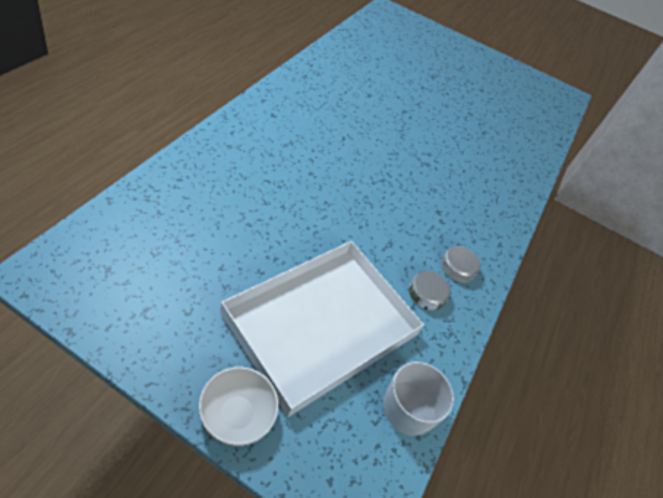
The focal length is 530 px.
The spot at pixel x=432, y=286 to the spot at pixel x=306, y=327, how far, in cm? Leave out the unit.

29.4

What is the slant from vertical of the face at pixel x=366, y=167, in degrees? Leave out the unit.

90

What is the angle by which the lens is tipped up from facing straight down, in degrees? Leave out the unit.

40

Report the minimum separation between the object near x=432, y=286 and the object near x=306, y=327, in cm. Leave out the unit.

4.7

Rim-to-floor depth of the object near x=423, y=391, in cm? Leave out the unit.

7.2

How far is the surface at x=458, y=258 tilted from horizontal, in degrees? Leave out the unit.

0

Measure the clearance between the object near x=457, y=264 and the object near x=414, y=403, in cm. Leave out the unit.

28.5

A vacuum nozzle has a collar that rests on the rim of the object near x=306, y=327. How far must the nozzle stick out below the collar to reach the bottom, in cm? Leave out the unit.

3.8

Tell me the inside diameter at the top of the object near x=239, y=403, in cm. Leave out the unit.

12.7

